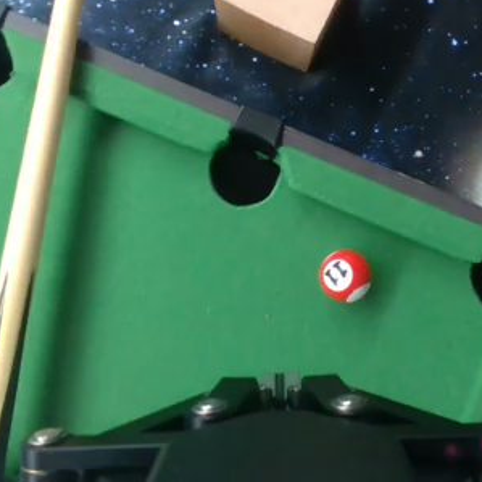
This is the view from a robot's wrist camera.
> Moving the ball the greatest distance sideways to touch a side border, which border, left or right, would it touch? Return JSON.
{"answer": "left"}
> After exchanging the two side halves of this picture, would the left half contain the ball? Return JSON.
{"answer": "yes"}
